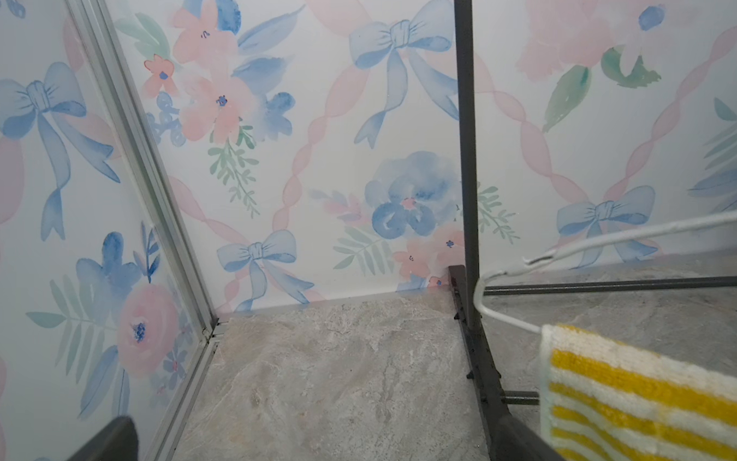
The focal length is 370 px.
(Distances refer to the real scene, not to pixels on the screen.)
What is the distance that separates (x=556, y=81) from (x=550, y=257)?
10.42 inches

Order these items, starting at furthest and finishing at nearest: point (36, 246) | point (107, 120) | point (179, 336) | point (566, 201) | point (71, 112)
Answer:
point (566, 201)
point (179, 336)
point (107, 120)
point (71, 112)
point (36, 246)

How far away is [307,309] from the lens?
0.620 metres

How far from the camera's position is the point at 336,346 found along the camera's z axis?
0.540m

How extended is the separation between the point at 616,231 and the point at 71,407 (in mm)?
790

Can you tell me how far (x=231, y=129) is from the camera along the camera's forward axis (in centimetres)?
53.1

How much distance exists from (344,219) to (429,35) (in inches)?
11.05

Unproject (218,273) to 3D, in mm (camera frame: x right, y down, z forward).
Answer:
(-271, 73, 630)

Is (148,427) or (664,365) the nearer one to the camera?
(664,365)

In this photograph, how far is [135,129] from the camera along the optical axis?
0.492m

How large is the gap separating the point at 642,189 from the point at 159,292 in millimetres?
764

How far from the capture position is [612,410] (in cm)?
17.5

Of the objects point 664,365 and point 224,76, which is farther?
point 224,76

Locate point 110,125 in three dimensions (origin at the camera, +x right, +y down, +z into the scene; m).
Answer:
(-0.359, -0.137, 0.466)

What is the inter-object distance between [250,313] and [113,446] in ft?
1.944

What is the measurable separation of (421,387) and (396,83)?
1.254ft

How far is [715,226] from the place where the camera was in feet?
2.121

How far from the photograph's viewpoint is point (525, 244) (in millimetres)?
649

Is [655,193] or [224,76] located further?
[655,193]

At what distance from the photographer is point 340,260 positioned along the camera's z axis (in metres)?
0.637

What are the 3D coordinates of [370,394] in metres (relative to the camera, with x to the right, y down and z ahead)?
(0.000, 0.190, 0.464)

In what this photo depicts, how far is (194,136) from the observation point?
52.9cm

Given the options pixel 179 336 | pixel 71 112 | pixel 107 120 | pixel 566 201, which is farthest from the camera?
pixel 566 201
